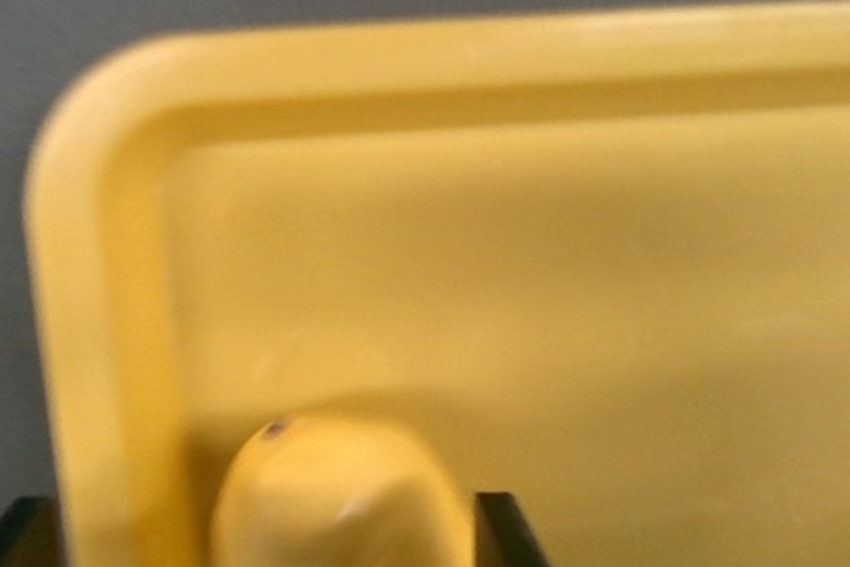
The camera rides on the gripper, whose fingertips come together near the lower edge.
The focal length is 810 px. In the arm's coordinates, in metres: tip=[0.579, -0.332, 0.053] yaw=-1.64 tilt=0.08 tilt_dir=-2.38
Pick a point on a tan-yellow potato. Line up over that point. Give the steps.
Tan-yellow potato: pixel (344, 553)
Where the gripper would land: (267, 518)
Offset right in the image ≈ 0.017 m
Offset up in the image ≈ -0.008 m
Image right, in the arm's axes = (cos(yaw), sin(yaw)) = (cos(-1.64), sin(-1.64)) = (-0.069, -0.998)
Image up, in the arm's axes = (-sin(yaw), cos(yaw)) = (0.998, -0.069)
Move = offset right × image right + offset up × image up = 0.017 × (-0.069, -0.998) + (-0.008) × (0.998, -0.069) = (-0.009, -0.016) m
Goal = tip + move = (0.579, -0.332) + (-0.009, -0.016) = (0.570, -0.348) m
Length of the move = √((-0.009)² + (-0.016)²) = 0.018 m
Lined up to begin with (within 0.02 m)? 0.018 < 0.02, so yes
